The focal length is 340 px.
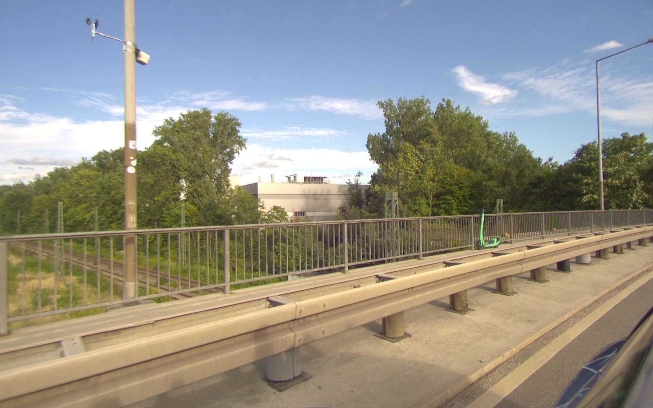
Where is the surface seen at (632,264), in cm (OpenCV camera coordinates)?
(696, 138, 759)

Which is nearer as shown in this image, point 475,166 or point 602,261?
point 602,261

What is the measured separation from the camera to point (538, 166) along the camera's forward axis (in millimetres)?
48916

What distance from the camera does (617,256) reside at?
328 inches

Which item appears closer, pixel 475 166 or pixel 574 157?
pixel 574 157

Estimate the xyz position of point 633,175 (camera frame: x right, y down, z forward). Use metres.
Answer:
(31.34, -2.37, 33.97)

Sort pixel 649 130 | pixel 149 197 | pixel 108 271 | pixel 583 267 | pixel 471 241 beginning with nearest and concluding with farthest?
pixel 583 267
pixel 471 241
pixel 649 130
pixel 108 271
pixel 149 197

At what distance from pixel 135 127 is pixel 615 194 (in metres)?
42.4

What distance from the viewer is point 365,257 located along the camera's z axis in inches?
1491

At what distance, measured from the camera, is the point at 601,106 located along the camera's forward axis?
1715cm

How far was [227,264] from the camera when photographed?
179 feet

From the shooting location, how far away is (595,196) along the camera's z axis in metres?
32.9

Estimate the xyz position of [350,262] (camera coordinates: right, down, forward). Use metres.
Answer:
(3.26, 6.82, 38.37)

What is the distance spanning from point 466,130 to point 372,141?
65.1ft

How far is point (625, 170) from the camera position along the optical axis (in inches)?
1286

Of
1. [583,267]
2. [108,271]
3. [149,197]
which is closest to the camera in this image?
[583,267]

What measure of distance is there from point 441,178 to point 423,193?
544 centimetres

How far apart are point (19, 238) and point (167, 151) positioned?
8055cm

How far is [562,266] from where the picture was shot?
6.86m

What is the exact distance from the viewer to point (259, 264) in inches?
2225

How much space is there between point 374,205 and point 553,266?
43916mm

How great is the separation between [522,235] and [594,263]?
21.1 ft

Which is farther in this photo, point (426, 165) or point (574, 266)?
point (426, 165)
